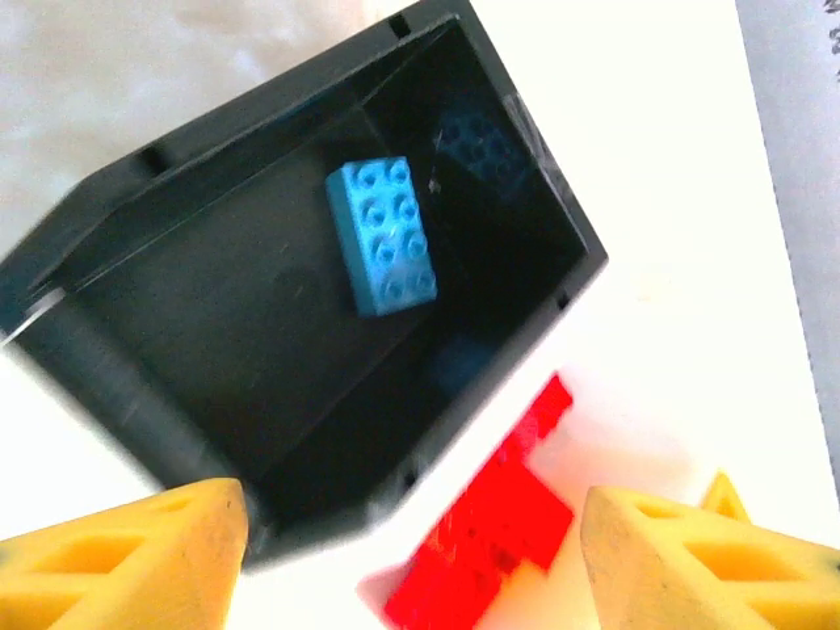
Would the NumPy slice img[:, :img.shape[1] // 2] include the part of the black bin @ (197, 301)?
yes
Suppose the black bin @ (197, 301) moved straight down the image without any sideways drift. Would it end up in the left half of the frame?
yes
